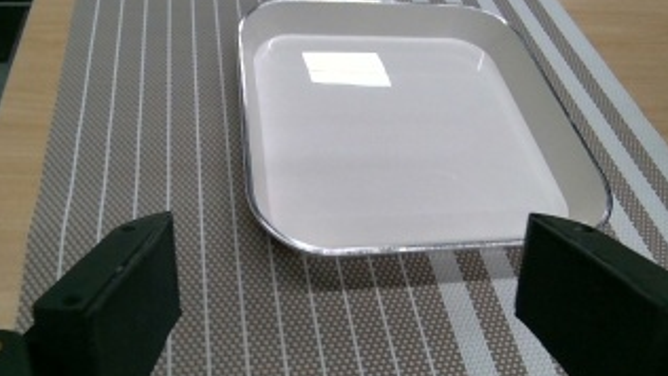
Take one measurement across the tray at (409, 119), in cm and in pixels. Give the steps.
Real span ≈ 15.0 cm
Opposite edges: (246, 130), (563, 113)
Apparent span = √((563 - 246)² + (130 - 113)²) = 317 px
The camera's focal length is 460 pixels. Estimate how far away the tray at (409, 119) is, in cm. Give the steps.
Depth = focal length · real span / apparent span = 460 · 15.0 / 317 = 21.8 cm
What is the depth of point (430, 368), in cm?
16.1
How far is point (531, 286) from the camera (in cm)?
9.3
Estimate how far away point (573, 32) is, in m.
0.29
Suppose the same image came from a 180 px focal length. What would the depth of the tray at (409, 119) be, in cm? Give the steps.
Depth = focal length · real span / apparent span = 180 · 15.0 / 317 = 8.5 cm
